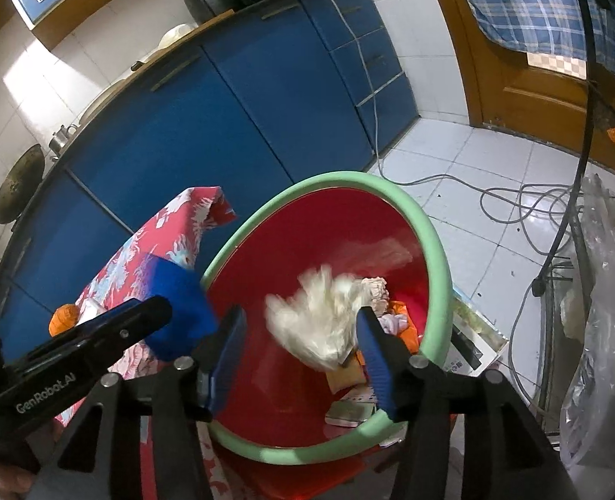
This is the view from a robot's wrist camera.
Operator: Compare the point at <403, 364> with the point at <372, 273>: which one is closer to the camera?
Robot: The point at <403, 364> is nearer the lens.
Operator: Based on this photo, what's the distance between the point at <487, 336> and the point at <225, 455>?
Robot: Somewhere around 354 mm.
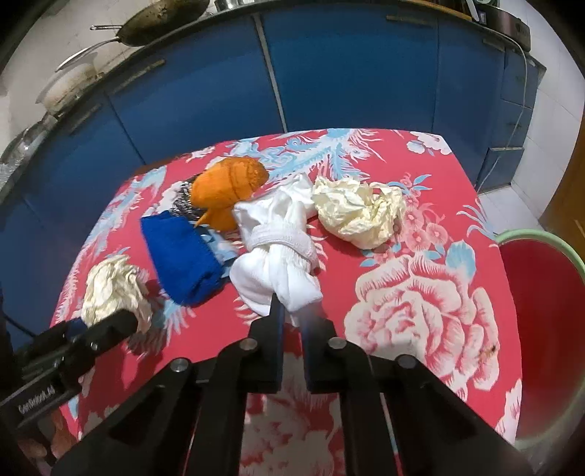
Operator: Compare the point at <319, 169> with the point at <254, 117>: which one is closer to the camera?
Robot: The point at <319, 169> is nearer the lens.
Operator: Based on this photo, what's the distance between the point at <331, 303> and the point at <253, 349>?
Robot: Somewhere around 77 mm.
